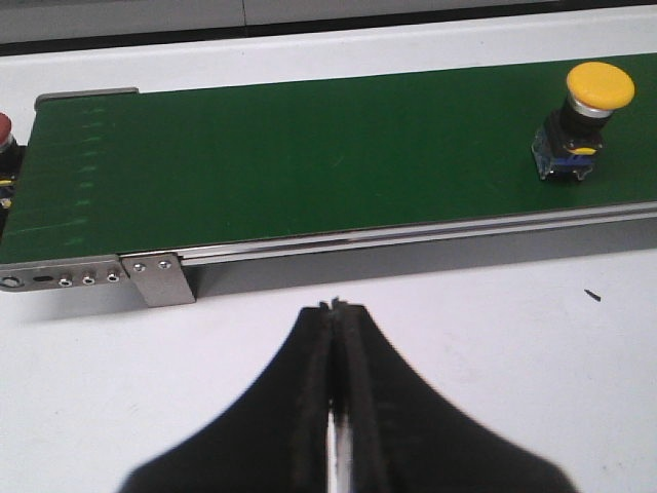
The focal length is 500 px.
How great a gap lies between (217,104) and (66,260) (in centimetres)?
15.9

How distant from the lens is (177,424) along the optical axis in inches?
12.76

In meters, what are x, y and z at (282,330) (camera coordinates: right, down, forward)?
(-0.033, 0.077, 0.362)

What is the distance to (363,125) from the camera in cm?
38.2

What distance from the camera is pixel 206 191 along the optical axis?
345 mm

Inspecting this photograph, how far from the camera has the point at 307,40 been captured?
1.794 ft

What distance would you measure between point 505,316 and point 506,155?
11.8 cm

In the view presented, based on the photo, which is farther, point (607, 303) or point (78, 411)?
point (607, 303)

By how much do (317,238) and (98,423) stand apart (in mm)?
183

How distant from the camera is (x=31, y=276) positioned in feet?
1.025

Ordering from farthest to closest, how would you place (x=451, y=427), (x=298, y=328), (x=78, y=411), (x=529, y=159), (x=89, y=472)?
(x=529, y=159) → (x=78, y=411) → (x=89, y=472) → (x=298, y=328) → (x=451, y=427)

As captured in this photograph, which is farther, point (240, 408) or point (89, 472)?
point (89, 472)

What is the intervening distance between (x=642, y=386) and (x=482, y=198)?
167 mm

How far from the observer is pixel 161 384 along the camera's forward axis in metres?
0.338

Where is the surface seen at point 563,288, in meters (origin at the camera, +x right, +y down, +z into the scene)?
(0.178, 0.049, 0.386)

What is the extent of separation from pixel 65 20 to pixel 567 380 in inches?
21.79

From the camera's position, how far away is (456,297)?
0.380 metres

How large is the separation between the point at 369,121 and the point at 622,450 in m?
0.277

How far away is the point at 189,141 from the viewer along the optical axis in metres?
0.370

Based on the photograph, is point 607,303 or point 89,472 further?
point 607,303

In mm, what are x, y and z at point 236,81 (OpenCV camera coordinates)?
(-93, -143, 507)

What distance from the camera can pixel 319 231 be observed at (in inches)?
12.89

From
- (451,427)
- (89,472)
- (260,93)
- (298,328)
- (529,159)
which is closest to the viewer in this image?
(451,427)
